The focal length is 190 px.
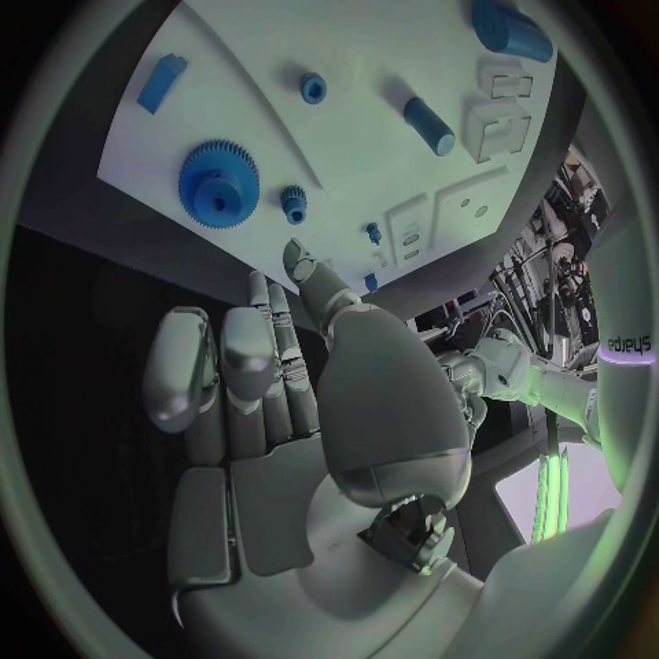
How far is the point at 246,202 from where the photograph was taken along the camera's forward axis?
120 millimetres

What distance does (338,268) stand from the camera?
260mm

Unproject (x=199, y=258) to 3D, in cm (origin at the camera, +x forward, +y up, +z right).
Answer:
(16.6, 6.1, -13.5)

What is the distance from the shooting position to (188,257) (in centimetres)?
15.7

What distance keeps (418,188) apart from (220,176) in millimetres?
184

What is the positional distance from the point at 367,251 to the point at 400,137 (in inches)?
5.59

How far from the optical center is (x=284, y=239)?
183mm

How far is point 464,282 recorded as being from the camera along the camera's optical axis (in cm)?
46.7

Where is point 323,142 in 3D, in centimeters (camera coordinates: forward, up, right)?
(9.8, 10.0, -0.1)

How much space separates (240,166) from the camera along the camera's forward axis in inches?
3.79

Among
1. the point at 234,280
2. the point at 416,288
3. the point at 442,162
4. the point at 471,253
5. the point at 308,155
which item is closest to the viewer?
the point at 308,155

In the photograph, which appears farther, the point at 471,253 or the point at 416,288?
the point at 416,288

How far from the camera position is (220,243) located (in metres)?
0.157

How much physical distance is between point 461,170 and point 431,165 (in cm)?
4.8

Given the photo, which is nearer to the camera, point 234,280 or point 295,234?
point 295,234

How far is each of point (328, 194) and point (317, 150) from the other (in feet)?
0.129

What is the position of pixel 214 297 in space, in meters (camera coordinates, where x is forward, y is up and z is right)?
(0.230, 0.036, -0.155)

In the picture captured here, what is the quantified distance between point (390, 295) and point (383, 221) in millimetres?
236

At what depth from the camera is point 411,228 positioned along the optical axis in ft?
0.668

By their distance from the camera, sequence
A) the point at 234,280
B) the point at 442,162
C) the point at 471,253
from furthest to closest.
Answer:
the point at 471,253 > the point at 234,280 > the point at 442,162

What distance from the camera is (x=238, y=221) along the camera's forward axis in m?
0.132

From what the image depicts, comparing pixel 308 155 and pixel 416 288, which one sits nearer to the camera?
pixel 308 155

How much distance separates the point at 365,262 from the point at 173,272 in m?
0.256
